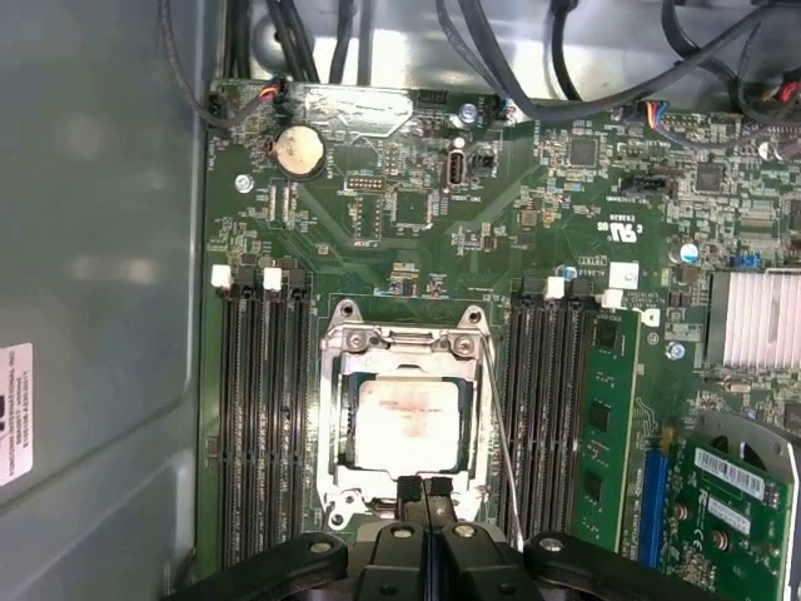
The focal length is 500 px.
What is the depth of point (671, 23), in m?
0.204
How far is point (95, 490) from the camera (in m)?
0.144
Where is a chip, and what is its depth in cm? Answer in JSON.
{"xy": [582, 147], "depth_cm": 21.7}
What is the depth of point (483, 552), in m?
0.103
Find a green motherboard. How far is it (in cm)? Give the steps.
Pixel: (371, 205)
Opposite edges: (203, 329), (710, 329)
Apparent span = 710 - 203 = 507 px
Actual span ≈ 22.6 cm
Distance = focal length * actual span / apparent span = 500 * 22.6 / 507 = 22.3 cm
